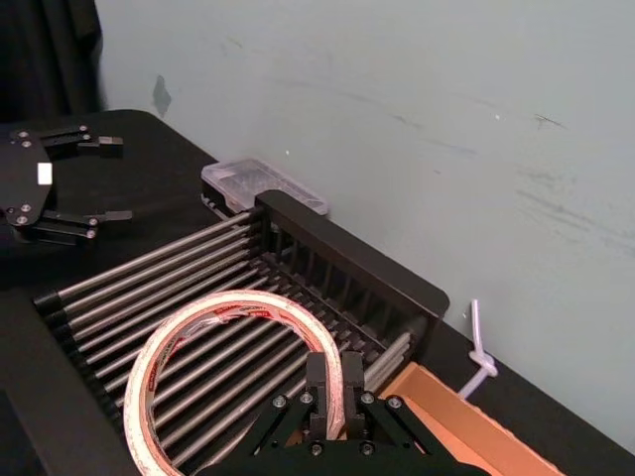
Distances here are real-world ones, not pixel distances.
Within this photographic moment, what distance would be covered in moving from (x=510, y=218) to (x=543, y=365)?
143 millimetres

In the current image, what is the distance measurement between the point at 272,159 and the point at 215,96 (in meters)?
0.154

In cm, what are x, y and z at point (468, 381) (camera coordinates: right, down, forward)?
(13.6, 12.6, 35.6)

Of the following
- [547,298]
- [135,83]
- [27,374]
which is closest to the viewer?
[27,374]

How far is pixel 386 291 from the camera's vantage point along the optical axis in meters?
0.320

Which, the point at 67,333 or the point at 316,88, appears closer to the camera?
the point at 67,333

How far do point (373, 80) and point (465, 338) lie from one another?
277 mm

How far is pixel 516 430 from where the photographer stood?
1.058 ft

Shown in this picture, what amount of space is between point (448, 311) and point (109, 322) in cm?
32.9

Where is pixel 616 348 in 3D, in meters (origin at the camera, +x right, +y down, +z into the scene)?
(0.237, 0.084, 0.309)

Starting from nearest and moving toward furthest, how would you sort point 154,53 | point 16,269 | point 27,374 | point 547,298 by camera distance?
point 27,374, point 547,298, point 16,269, point 154,53

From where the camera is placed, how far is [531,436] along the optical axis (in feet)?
1.050

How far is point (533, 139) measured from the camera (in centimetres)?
30.2

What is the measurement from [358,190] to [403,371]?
21.8 cm

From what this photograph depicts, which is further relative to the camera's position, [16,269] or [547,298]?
[16,269]

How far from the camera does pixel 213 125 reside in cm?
63.7

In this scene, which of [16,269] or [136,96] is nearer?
[16,269]

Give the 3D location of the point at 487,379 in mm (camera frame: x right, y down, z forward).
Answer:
(156, 126, 360)

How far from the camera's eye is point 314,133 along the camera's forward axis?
18.71 inches

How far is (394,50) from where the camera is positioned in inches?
14.24

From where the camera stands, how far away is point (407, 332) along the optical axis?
28.9cm

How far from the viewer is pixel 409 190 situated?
1.316 ft

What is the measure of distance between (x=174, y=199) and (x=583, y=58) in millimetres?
473
